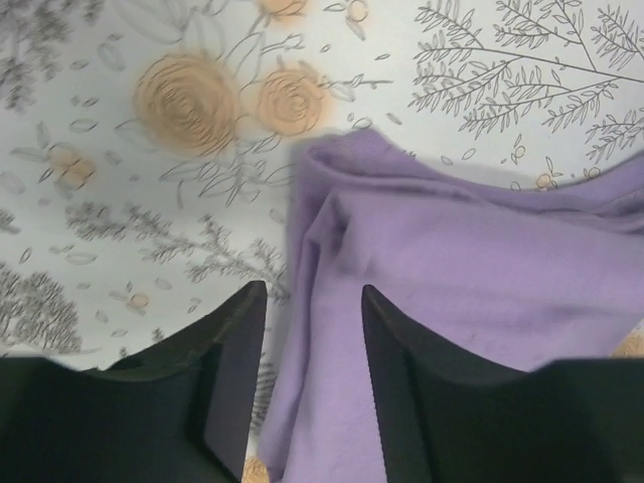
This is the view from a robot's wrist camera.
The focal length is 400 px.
Operator: What is the depth value of point column 634, row 272 (cm)? Just the number.
Robot: 20.3
Operator: Point column 125, row 79 and point column 512, row 162: how much farther off is the second one (cm)? Just the number.
Robot: 5.9
Operator: Distance from point column 172, row 160 to point column 634, row 272 (cm)? Just the number.
Robot: 23.4
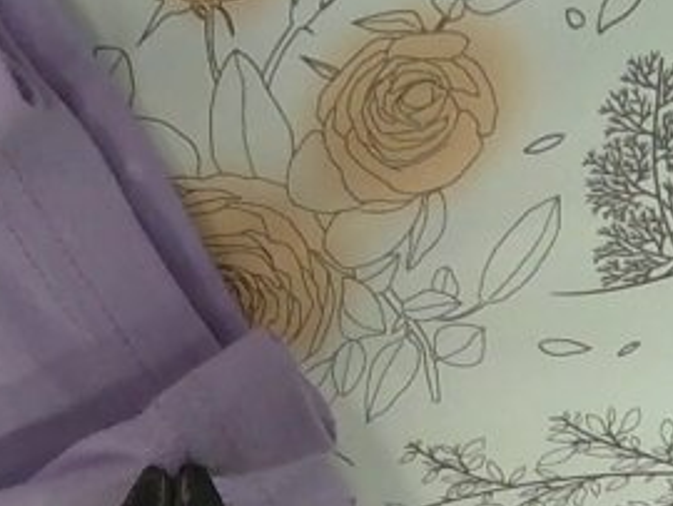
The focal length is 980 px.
Operator: What is the depth value of point column 302, row 16 (cm)? Just the number.
Robot: 14.8
Operator: Distance from point column 591, row 143 to point column 564, row 48 (cm)? Just the number.
Robot: 1.6
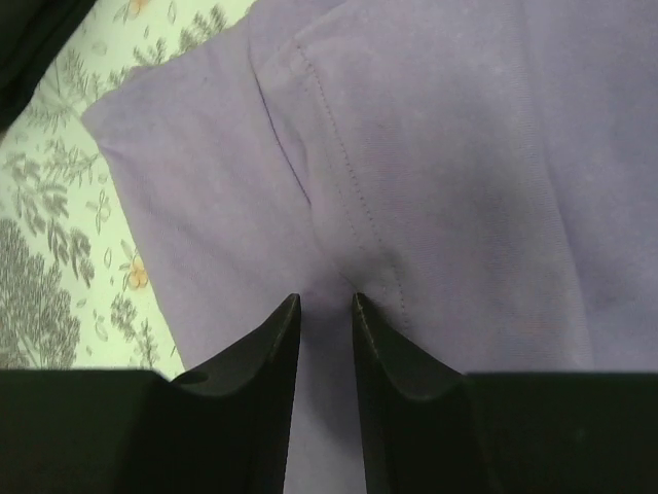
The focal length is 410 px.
Operator: What is the depth value of point column 223, row 66 (cm)? Just the number.
Robot: 17.3
Operator: Distance from point column 448, row 376 to point column 80, row 224 (cm)? Just the number.
Robot: 21.4
